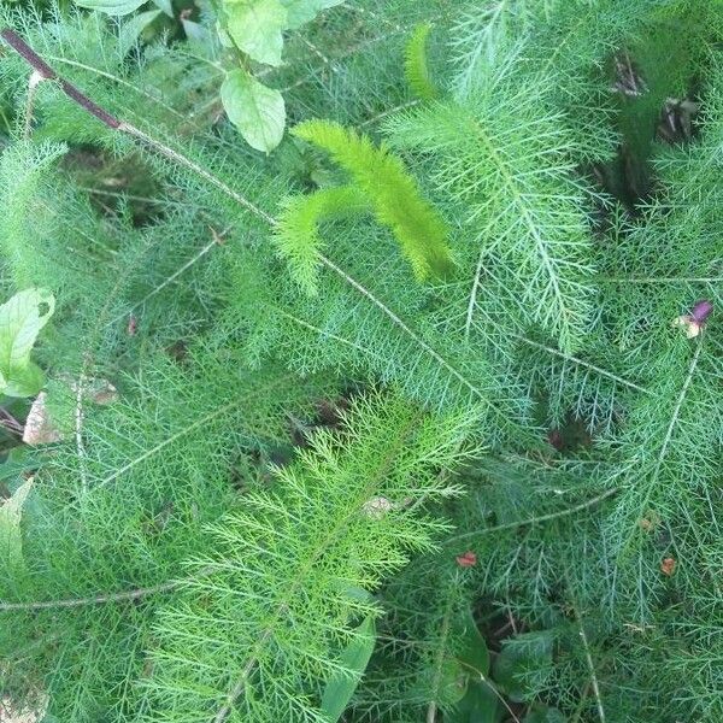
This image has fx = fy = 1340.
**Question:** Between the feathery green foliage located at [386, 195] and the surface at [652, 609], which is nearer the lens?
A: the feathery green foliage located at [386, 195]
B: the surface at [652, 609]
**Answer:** A

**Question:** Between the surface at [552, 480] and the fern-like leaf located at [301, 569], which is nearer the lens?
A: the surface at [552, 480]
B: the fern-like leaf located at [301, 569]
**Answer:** B

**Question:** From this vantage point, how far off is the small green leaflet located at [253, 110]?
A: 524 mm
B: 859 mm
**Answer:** B

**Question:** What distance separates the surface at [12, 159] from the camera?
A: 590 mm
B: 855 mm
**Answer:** B

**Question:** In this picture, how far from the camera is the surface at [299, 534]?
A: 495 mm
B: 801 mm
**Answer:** B

